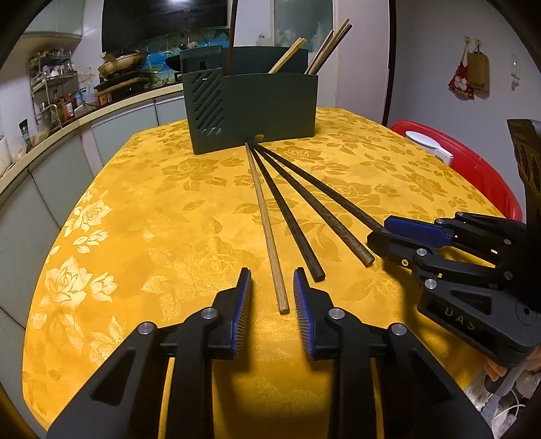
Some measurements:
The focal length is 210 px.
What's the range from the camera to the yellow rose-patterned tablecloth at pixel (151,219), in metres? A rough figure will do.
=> About 0.18 metres.
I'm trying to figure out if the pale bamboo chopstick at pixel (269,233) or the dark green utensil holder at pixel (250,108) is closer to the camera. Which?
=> Closer: the pale bamboo chopstick
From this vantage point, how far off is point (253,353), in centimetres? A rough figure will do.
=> 10 centimetres or so.
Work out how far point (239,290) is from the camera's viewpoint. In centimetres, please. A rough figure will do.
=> Looks like 9 centimetres.
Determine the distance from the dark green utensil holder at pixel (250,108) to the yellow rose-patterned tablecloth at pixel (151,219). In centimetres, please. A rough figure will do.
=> Best guess: 21 centimetres.
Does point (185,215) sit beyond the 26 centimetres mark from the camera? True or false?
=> false
